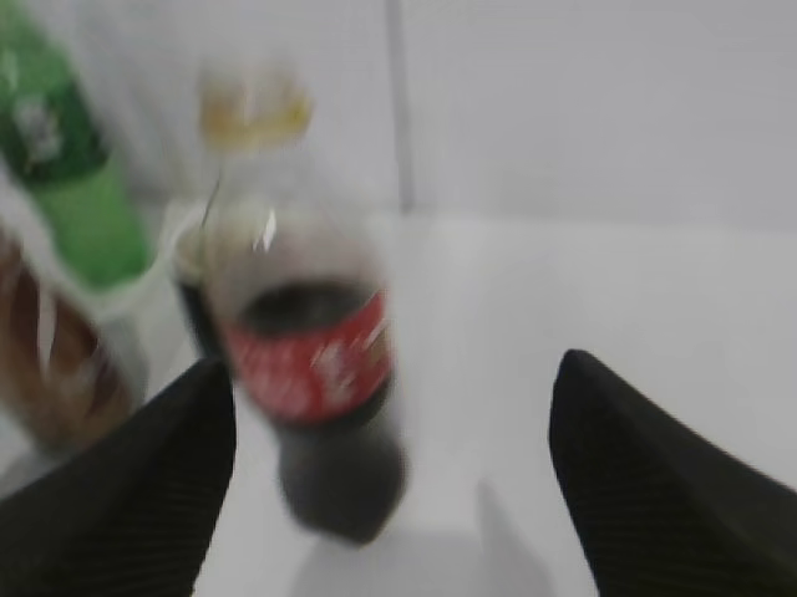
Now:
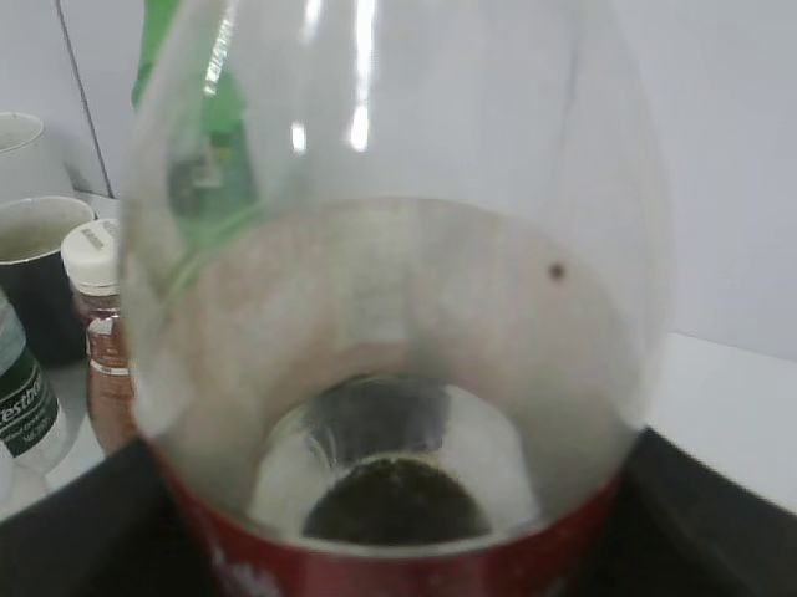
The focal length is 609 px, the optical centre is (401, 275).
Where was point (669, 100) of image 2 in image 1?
out of view
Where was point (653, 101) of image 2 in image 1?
out of view
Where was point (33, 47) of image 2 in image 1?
out of view
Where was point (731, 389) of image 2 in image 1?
[616, 235]
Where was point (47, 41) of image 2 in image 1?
out of view
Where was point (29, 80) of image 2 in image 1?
out of view
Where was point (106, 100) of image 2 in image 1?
out of view
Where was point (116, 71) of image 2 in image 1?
out of view
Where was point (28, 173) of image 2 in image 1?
out of view
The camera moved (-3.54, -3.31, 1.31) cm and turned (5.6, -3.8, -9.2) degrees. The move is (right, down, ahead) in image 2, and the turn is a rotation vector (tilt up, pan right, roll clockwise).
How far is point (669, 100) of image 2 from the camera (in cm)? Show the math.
In image 1: out of view, so can't triangulate
Depth by eye ≈ 35.4 cm
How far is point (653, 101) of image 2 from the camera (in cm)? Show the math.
In image 1: out of view, so can't triangulate
Depth by eye ≈ 35.8 cm
